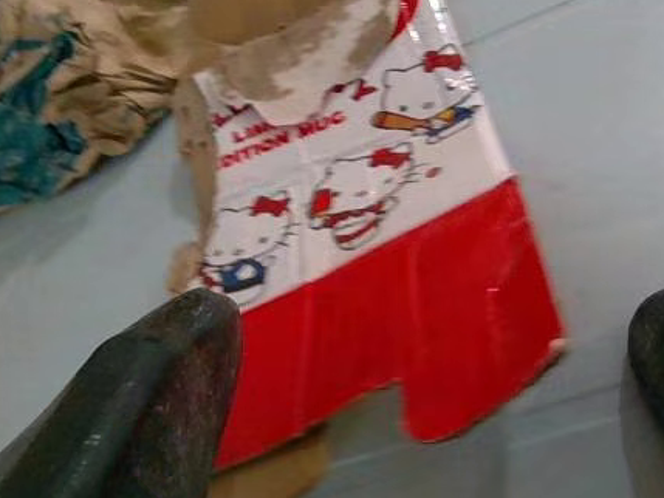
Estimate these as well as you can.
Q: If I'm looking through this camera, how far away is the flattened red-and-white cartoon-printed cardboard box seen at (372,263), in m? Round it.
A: 0.12 m.
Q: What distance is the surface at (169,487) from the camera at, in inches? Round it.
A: 3 in.
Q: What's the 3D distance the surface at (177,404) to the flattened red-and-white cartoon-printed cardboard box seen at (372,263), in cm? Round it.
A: 6 cm.
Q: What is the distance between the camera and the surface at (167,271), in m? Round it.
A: 0.16 m.
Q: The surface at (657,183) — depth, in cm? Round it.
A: 11 cm.
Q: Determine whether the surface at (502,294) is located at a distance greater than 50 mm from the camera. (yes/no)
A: Yes.
